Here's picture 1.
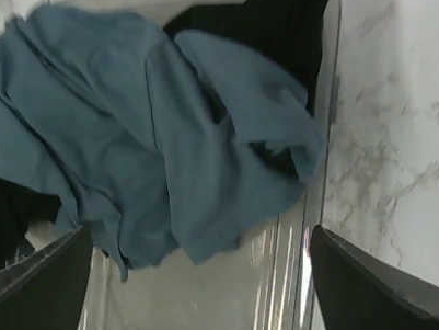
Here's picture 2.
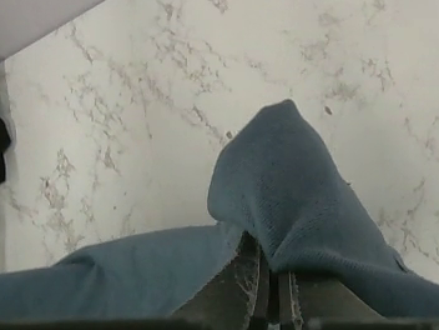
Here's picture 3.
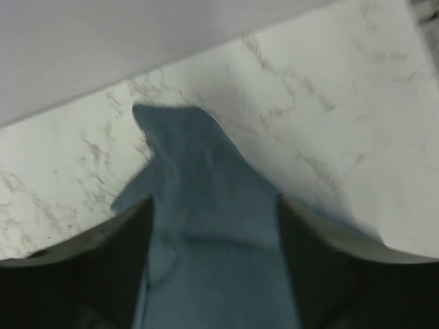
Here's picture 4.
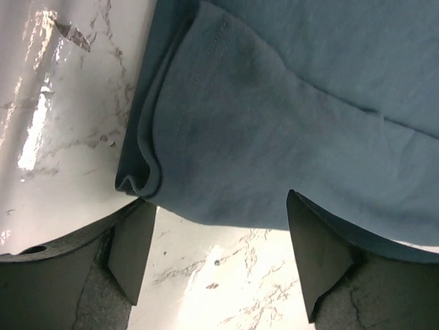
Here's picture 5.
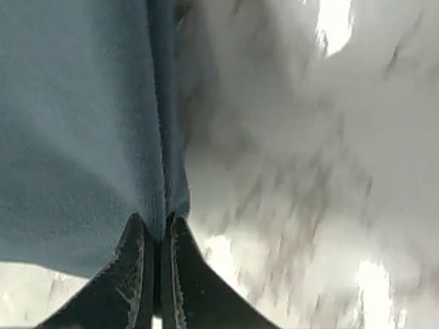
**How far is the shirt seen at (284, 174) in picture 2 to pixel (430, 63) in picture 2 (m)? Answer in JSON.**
{"result_m": 0.451}

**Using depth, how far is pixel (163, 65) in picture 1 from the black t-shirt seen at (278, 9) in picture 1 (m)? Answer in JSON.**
{"result_m": 0.097}

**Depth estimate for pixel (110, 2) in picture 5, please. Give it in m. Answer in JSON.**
{"result_m": 0.125}

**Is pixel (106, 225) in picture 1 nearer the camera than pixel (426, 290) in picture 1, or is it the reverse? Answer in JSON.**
{"result": "pixel (426, 290) in picture 1"}

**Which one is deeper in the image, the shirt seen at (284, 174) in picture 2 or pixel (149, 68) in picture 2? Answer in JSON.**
{"result": "pixel (149, 68) in picture 2"}

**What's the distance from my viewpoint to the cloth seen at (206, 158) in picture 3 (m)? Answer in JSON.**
{"result_m": 0.339}

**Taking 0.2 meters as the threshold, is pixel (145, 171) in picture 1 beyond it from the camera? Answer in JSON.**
{"result": true}

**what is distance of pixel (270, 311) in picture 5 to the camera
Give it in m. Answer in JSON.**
{"result_m": 0.182}

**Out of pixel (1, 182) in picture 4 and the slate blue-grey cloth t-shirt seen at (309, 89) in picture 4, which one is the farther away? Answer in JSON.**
{"result": "slate blue-grey cloth t-shirt seen at (309, 89) in picture 4"}

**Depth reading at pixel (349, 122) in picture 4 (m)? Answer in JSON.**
{"result_m": 0.184}

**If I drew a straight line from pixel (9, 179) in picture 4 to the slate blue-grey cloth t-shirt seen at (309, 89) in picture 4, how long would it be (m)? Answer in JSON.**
{"result_m": 0.169}

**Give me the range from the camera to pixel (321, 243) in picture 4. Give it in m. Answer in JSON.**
{"result_m": 0.096}

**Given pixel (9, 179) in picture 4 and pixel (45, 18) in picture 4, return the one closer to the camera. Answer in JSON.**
{"result": "pixel (45, 18) in picture 4"}

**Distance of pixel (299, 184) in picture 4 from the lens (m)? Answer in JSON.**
{"result_m": 0.194}

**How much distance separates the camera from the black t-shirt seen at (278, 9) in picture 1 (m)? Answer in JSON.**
{"result_m": 0.294}

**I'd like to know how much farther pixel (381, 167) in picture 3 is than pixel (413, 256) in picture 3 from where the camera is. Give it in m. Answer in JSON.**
{"result_m": 0.252}

